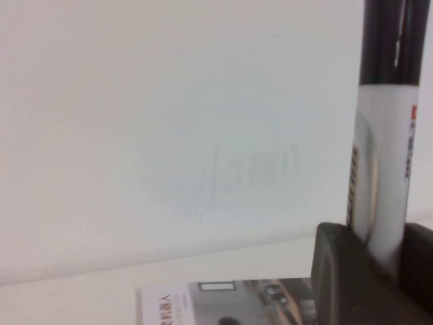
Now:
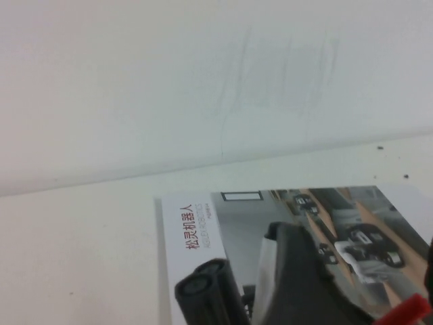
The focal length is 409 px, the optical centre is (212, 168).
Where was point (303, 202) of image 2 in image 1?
[273, 292]
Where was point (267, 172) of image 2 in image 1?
[242, 263]
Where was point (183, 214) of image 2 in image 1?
[160, 305]
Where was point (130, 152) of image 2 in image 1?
[115, 244]
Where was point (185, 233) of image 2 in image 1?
[162, 323]
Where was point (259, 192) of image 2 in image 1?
[233, 282]
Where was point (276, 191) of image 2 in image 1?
[249, 282]
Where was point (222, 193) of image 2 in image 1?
[199, 284]
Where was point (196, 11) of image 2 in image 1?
[176, 126]
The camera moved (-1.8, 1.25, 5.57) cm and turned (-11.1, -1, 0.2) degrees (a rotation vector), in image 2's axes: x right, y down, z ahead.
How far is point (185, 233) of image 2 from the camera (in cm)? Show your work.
Same point in image 1: (162, 323)
Lens distortion: small
Corrected for the turn = (162, 323) rotated by (11.1, 1, -0.2) degrees = (172, 238)
Disparity in x = 172 − 185 = -13 px
Pixels from centre = 172 − 212 = -40 px
Depth = (focal length × move right − pixels from centre × move ahead) ÷ disparity = (409 × (-1.8) − (-40) × 5.57) ÷ (-13) = (-736.2 − (-222.8)) ÷ (-13) = -513.4 ÷ (-13) = 39.5 cm
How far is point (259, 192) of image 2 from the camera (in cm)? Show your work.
Same point in image 1: (233, 282)
Lens distortion: small
Corrected for the turn = (233, 282) rotated by (11.1, 1, -0.2) degrees = (240, 200)
Disparity in x = 240 − 259 = -19 px
Pixels from centre = 240 − 212 = 28 px
Depth = (focal length × move right − pixels from centre × move ahead) ÷ disparity = (409 × (-1.8) − 28 × 5.57) ÷ (-19) = (-736.2 − 155.96) ÷ (-19) = -892.16 ÷ (-19) = 47.0 cm
